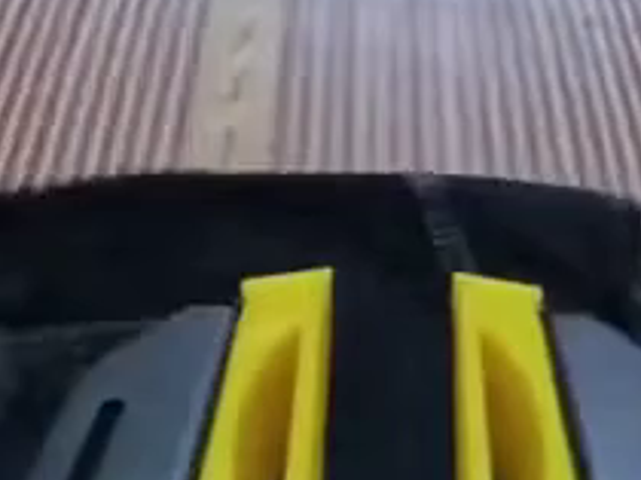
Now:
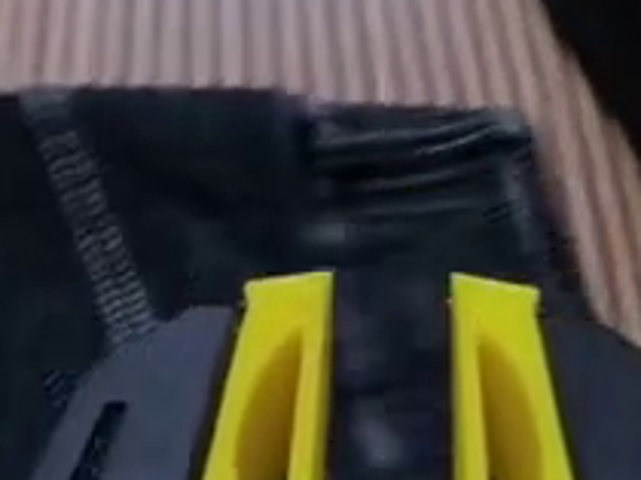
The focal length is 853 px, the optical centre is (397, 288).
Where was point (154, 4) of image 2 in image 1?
[505, 132]
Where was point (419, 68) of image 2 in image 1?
out of view
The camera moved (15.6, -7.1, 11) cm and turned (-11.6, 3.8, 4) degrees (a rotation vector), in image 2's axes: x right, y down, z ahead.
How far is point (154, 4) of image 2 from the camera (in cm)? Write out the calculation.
Same point in image 1: (505, 132)
Lens distortion: too large to triangulate
Estimated depth: about 43.7 cm
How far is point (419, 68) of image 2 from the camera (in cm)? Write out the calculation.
Same point in image 1: out of view, so can't triangulate
Estimated depth: about 44.3 cm
